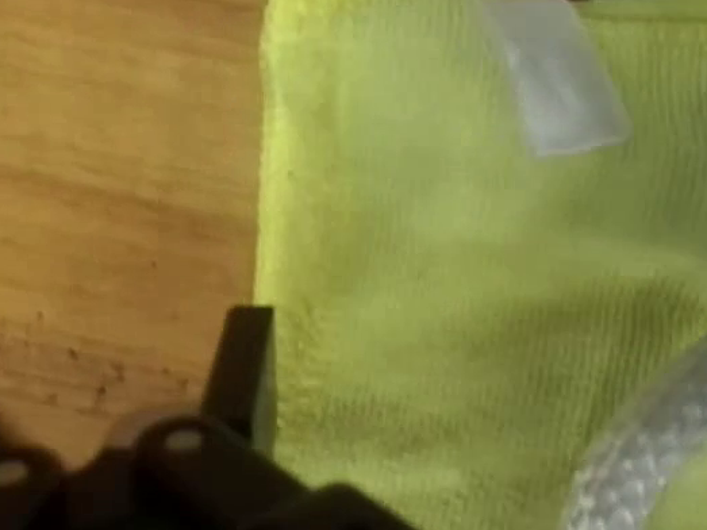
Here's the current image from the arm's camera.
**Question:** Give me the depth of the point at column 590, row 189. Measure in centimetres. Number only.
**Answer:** 18.6

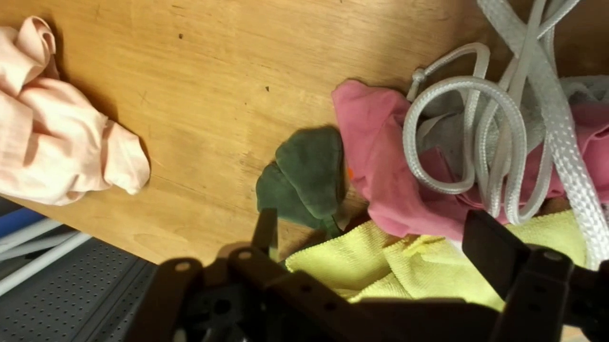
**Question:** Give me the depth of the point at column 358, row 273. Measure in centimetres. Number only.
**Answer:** 29.2

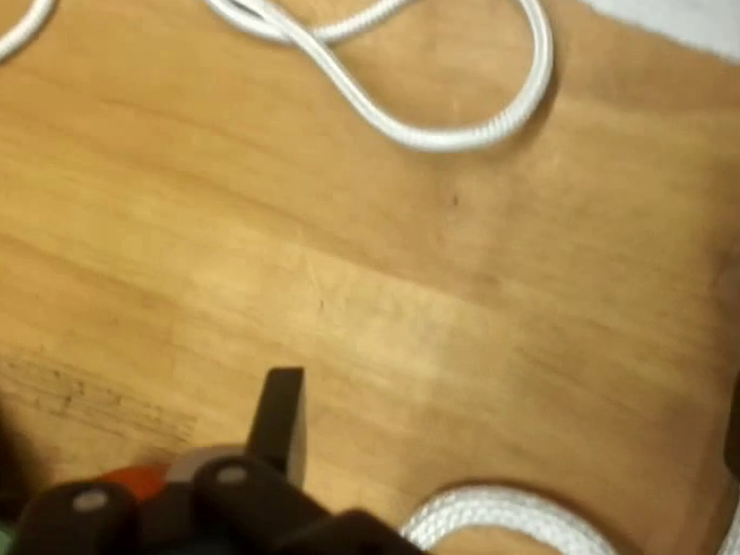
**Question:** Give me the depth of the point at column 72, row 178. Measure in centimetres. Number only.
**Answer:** 32.3

